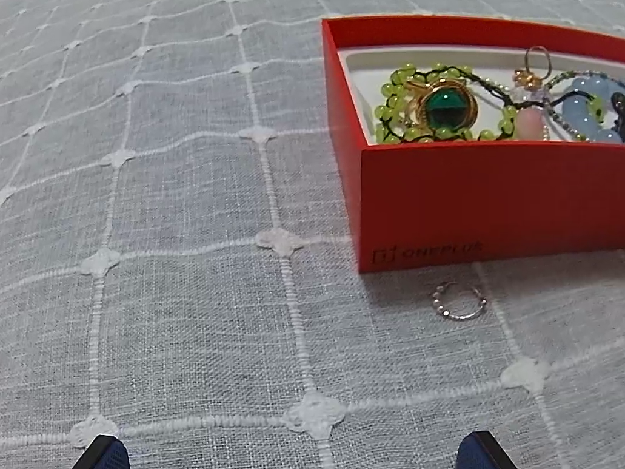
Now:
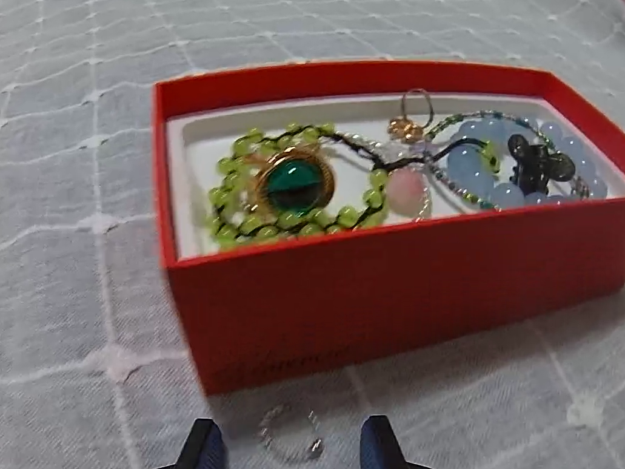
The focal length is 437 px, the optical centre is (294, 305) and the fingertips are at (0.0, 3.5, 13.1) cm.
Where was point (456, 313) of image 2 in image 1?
[566, 229]
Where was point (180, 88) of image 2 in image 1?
[343, 25]
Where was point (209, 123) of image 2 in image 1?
[368, 56]
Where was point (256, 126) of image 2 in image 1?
[409, 62]
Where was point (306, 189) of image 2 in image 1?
[457, 111]
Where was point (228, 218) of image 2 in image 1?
[392, 129]
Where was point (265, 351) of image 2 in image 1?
[419, 235]
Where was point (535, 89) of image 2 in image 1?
out of view
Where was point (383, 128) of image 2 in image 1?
[509, 76]
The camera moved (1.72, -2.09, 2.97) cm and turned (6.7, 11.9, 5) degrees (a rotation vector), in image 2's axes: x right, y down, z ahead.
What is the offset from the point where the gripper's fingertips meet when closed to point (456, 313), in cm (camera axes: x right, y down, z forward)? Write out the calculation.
Same point in image 1: (566, 229)
Lens distortion: too large to triangulate
Estimated depth ≈ 12.5 cm
Right of the camera ≈ 4.9 cm
Down from the camera ≈ 0.2 cm
From the fingertips = (right, down, depth) − fingertips = (4.9, 0.2, 12.5) − (0.0, 3.5, 13.1) = (4.9, -3.3, -0.6) cm
Between the fingers? no
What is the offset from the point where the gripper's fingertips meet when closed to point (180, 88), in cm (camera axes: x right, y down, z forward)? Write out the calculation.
Same point in image 1: (343, 25)
Lens distortion: too large to triangulate
Estimated depth ≈ 13.3 cm
Right of the camera ≈ -3.9 cm
Down from the camera ≈ -7.4 cm
From the fingertips = (right, down, depth) − fingertips = (-3.9, -7.4, 13.3) − (0.0, 3.5, 13.1) = (-3.9, -10.9, 0.2) cm
Between the fingers? no
